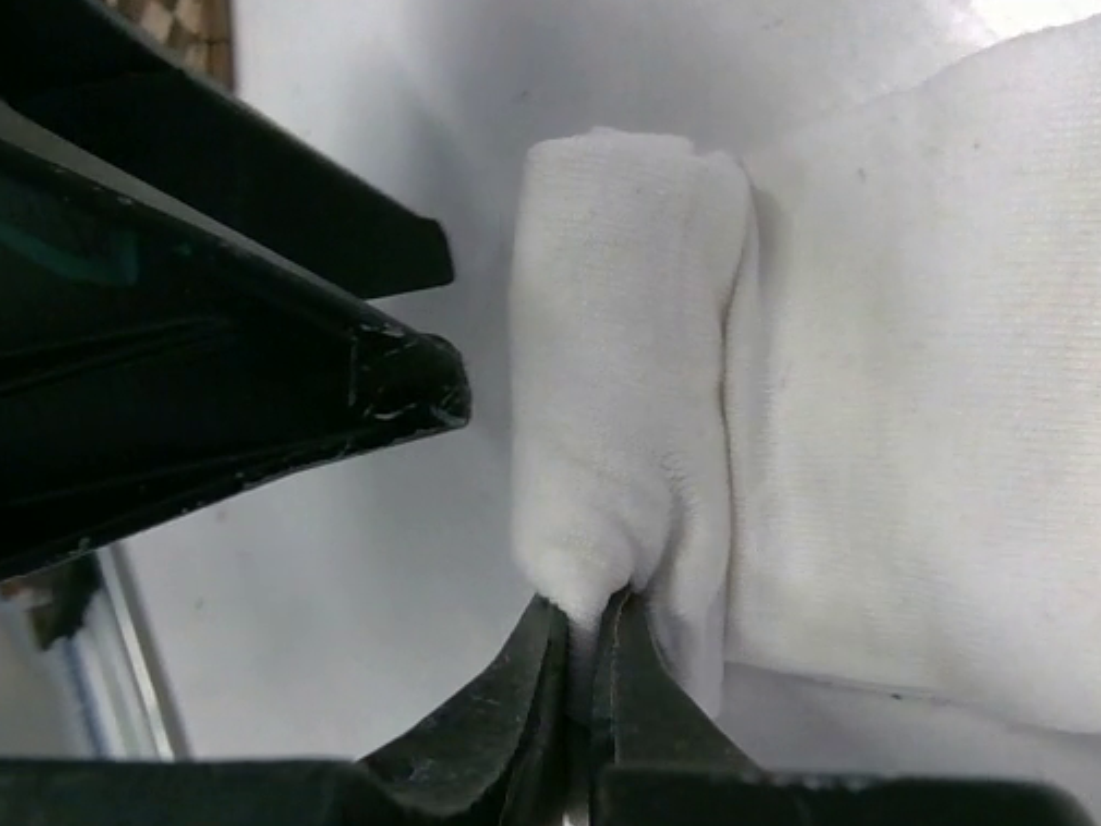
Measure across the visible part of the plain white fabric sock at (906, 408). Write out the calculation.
Real size ≈ 8.8 cm
Edge pixels: (906, 94), (906, 689)
Size in pixels = 689 - 94 = 595 px
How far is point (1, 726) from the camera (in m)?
0.478
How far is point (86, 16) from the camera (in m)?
0.152
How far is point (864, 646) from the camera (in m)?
0.132
